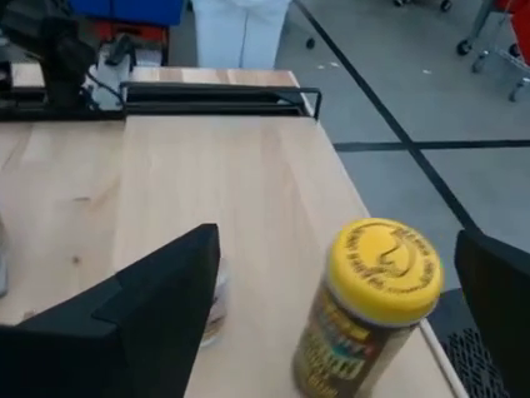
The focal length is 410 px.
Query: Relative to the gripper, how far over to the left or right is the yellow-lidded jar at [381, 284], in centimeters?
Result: 2.1 to the right
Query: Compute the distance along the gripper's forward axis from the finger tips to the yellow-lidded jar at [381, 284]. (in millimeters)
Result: 38
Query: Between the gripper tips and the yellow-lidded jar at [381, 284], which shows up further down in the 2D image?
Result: the yellow-lidded jar at [381, 284]
